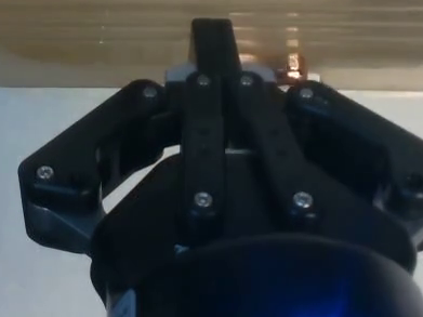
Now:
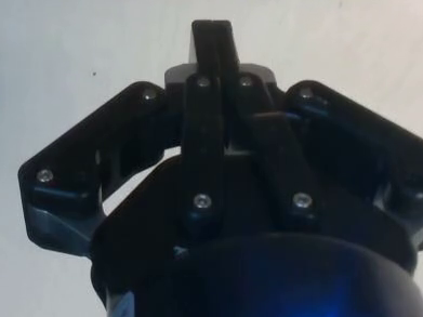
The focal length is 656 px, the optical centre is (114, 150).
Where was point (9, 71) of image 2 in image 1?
[11, 173]
